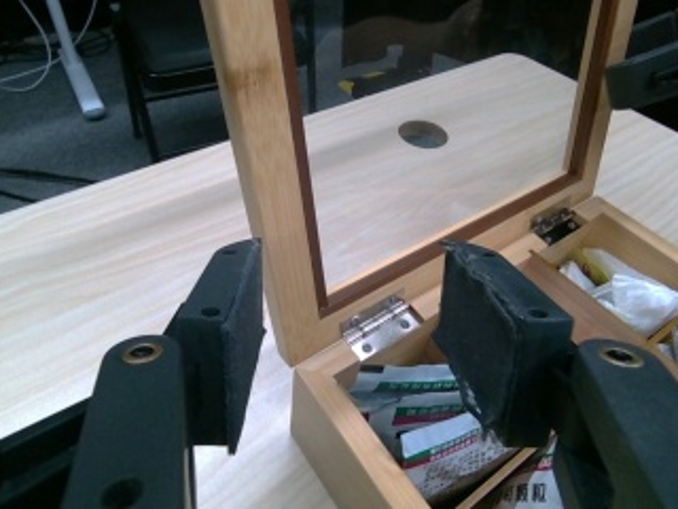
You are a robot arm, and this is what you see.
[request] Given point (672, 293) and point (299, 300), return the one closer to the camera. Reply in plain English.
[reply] That's point (299, 300).
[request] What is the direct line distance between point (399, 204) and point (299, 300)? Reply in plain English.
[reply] That's roughly 2.5 inches.
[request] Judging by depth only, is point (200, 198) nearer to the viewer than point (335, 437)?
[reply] Nope.
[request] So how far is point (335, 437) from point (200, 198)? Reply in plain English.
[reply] It comes to 9.7 inches.
